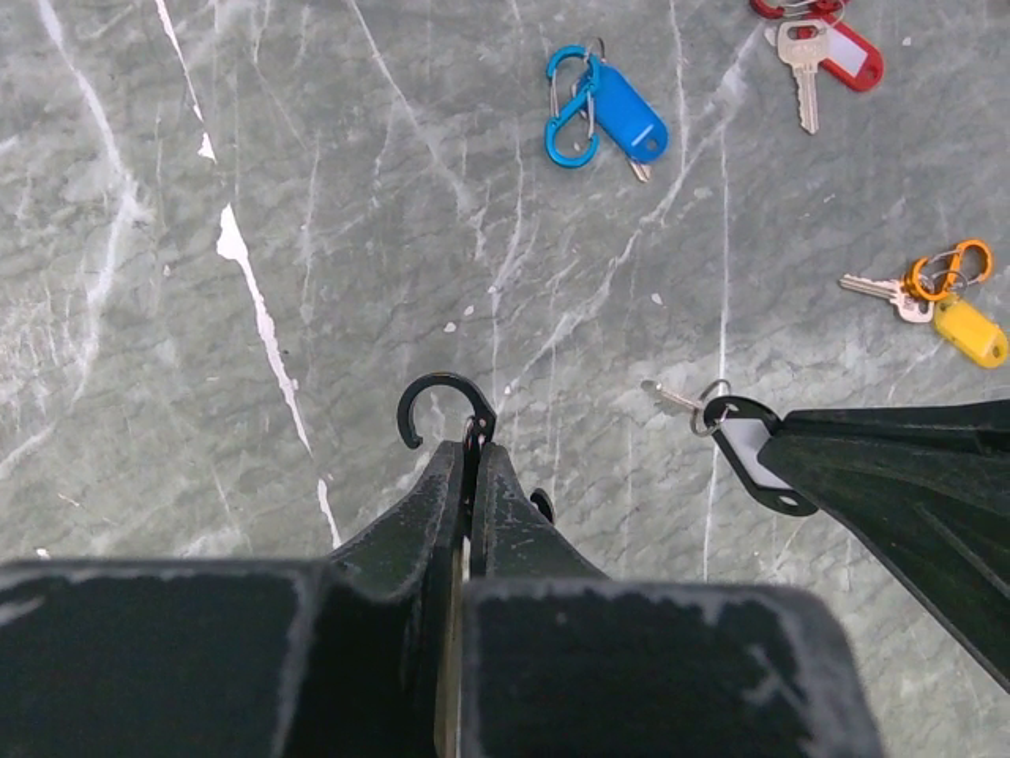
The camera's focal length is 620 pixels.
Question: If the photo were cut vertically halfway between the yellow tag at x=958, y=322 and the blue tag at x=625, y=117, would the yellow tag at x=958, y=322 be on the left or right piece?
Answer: Right.

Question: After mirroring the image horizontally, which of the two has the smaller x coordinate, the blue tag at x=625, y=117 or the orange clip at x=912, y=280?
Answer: The orange clip.

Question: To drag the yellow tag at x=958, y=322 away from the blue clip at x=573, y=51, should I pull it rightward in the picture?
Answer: Yes.

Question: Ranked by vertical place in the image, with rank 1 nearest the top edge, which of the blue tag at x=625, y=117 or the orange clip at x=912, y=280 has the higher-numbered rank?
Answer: The orange clip.

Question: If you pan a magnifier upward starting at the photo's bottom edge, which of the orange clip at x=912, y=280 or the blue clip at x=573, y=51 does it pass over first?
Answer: The orange clip.

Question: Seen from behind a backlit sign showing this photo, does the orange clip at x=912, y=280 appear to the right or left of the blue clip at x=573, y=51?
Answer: Left.

